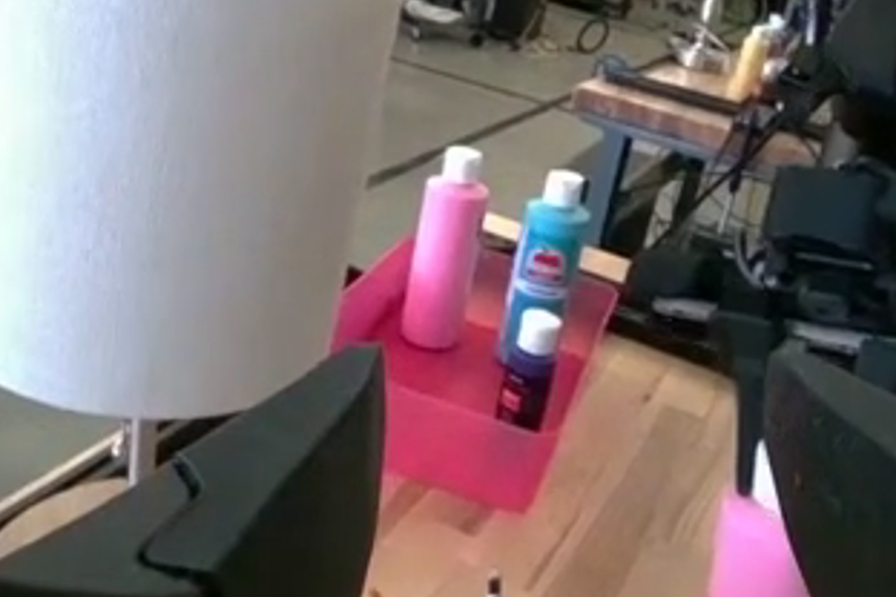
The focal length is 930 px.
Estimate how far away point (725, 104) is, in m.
1.963
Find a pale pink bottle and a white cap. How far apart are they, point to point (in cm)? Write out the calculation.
Pale pink bottle: pixel (446, 242), depth ~ 70.8 cm
White cap: pixel (541, 325), depth ~ 62.5 cm
Offset in the image plane ~ 8.8 cm
Depth offset = 70.8 - 62.5 = 8.3 cm
Straight-line distance = sqrt(offset in the image plane**2 + depth offset**2) = sqrt(8.8**2 + 8.3**2) = 12.1 cm
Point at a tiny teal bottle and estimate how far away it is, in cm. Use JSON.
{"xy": [555, 222], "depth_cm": 70.9}
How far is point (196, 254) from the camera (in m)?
0.312
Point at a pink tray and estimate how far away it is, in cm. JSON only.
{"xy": [460, 452], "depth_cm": 57.9}
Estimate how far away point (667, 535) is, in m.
0.601
